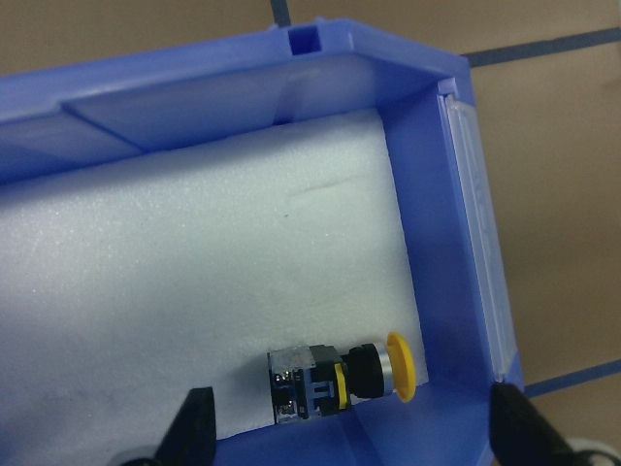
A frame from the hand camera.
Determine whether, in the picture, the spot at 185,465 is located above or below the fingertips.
below
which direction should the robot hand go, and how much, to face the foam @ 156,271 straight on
10.0 centimeters to the left; 2.7 centimeters up
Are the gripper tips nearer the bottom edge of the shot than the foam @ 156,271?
yes
